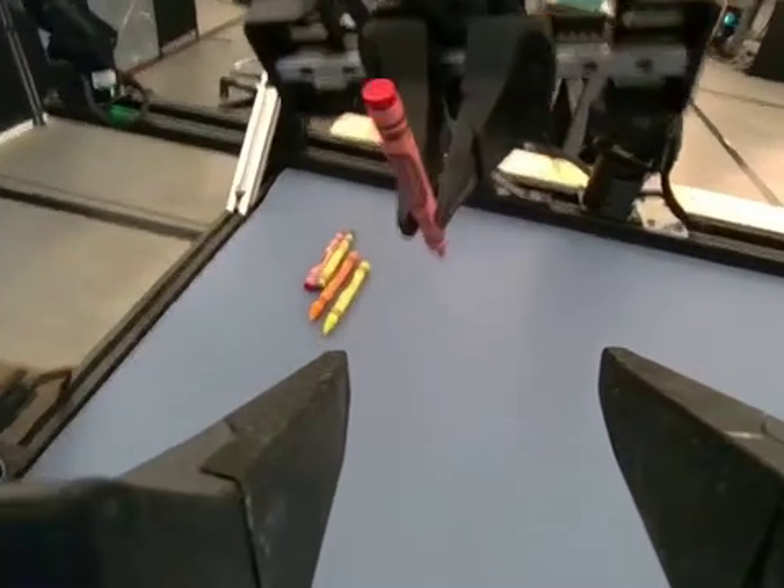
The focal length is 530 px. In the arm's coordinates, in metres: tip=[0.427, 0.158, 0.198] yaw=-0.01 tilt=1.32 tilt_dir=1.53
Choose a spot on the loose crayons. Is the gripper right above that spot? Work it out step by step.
Loose crayons: pixel (338, 278)
Going straight down, the gripper lands: below the picture
Offset right in the picture ≈ -0.057 m
Offset up in the picture ≈ 0.281 m
Picture right, in the arm's axes = (cos(yaw), sin(yaw)) = (cos(-0.01), sin(-0.01)) = (1.000, -0.010)
Picture up, in the arm's axes = (-sin(yaw), cos(yaw)) = (0.010, 1.000)
Move = offset right * picture right + offset up * picture up = -0.057 * (1.000, -0.010) + 0.281 * (0.010, 1.000) = (-0.054, 0.282) m
New position = tip + move = (0.427, 0.158) + (-0.054, 0.282) = (0.373, 0.440) m
Distance to move = sqrt((-0.054)^2 + 0.282^2) = 0.287 m
Lined up (within 0.02 m)? 0.287 >= 0.02, so no
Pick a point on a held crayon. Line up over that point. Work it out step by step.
Held crayon: pixel (404, 164)
Going straight down, the gripper lands: below the picture
Offset right in the picture ≈ -0.019 m
Offset up in the picture ≈ 0.050 m
Picture right, in the arm's axes = (cos(yaw), sin(yaw)) = (cos(-0.01), sin(-0.01)) = (1.000, -0.010)
Picture up, in the arm's axes = (-sin(yaw), cos(yaw)) = (0.010, 1.000)
Move = offset right * picture right + offset up * picture up = -0.019 * (1.000, -0.010) + 0.050 * (0.010, 1.000) = (-0.018, 0.050) m
New position = tip + move = (0.427, 0.158) + (-0.018, 0.050) = (0.409, 0.208) m
Distance to move = sqrt((-0.018)^2 + 0.050^2) = 0.053 m
Lined up before moving (within 0.02 m)? 0.053 >= 0.02, so no
